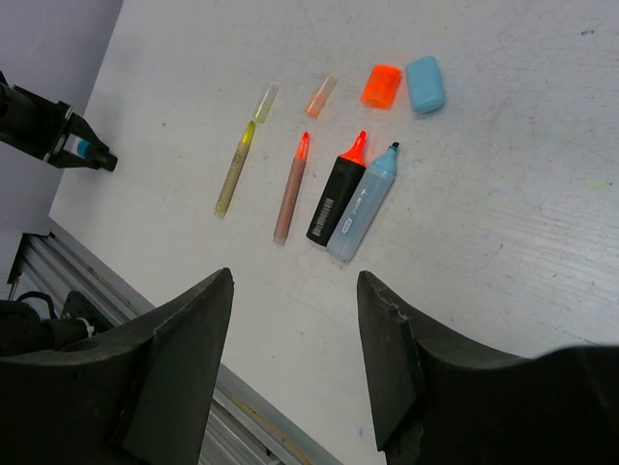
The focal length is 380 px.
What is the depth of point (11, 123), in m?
0.44
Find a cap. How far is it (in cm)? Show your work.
Location: (379, 92)
Edges: (373, 107), (388, 66)
Size in the image = √((388 − 373)² + (107 − 66)²) = 44 px
True size ≈ 3.4 cm
Distance from the camera = focal length × true size / size in the image = 380 × 3.4 / 44 = 29.4 cm
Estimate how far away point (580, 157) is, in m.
0.23
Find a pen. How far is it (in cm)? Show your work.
Location: (237, 164)
Edges: (218, 215), (252, 121)
Size in the image = √((252 − 218)² + (215 − 121)²) = 100 px
True size ≈ 10.4 cm
Distance from the camera = focal length × true size / size in the image = 380 × 10.4 / 100 = 39.5 cm
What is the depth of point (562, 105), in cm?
24.3
